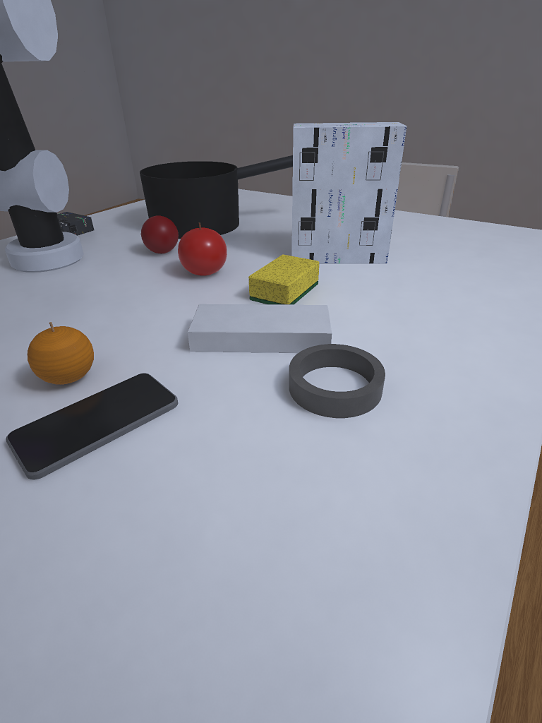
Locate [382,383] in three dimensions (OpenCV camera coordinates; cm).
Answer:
(10.9, 2.2, 41.7)

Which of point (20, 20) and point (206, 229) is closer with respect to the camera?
point (20, 20)

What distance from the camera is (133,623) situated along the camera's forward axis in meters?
0.258

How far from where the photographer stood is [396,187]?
2.193 feet

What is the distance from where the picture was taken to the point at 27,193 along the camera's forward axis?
66.7 centimetres

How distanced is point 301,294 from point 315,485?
0.348 m

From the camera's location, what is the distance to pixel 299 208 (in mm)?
693

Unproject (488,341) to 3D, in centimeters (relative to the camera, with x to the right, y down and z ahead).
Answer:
(26.6, -2.5, 52.1)

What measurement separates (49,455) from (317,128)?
56.1 cm

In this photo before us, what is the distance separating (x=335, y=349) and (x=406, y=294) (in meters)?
0.231

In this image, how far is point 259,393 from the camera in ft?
1.452

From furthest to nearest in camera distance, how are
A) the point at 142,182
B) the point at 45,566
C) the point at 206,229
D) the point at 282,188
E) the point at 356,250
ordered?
the point at 282,188 > the point at 142,182 > the point at 356,250 > the point at 206,229 > the point at 45,566

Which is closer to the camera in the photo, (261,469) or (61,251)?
(261,469)

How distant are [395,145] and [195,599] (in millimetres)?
642

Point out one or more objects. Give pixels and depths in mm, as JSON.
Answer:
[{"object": "box", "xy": [345, 190], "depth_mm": 674}, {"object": "phone", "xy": [88, 424], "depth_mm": 395}]

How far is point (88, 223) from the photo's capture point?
91.1 cm

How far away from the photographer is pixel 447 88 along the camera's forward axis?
299.7cm

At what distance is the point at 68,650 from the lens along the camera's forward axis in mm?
246
